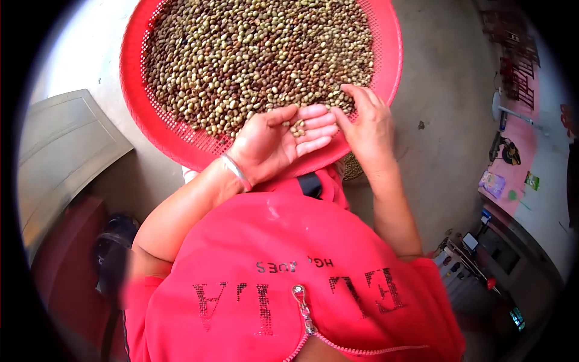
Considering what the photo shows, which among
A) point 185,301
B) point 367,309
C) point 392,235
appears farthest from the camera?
point 392,235

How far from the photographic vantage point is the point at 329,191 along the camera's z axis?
310mm

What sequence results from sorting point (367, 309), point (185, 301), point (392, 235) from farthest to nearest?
1. point (392, 235)
2. point (367, 309)
3. point (185, 301)

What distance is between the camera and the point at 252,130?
21.3 centimetres

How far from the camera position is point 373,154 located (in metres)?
0.248

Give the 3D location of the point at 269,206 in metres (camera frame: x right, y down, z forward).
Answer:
(-0.035, 0.024, 0.214)

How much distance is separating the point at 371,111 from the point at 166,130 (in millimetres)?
311

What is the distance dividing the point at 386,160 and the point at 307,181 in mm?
127

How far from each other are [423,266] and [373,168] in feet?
0.527

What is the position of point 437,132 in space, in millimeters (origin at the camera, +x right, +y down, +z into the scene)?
(1000, -389, 1035)

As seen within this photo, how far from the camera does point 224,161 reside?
0.218 m

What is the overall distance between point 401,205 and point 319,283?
0.200 meters

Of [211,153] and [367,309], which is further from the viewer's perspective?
[211,153]

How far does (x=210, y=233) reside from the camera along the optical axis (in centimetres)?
16.8

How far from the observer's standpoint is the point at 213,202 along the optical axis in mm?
225

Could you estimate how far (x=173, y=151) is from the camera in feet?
0.734

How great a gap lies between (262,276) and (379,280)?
0.362 feet

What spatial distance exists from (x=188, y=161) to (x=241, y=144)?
3.88 inches

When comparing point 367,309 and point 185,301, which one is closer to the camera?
point 185,301

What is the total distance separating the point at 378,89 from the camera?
30.2 centimetres

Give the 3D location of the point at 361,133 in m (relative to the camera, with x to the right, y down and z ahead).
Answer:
(0.087, -0.075, 0.246)

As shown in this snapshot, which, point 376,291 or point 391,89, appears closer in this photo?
point 376,291

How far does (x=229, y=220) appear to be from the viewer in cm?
18.6
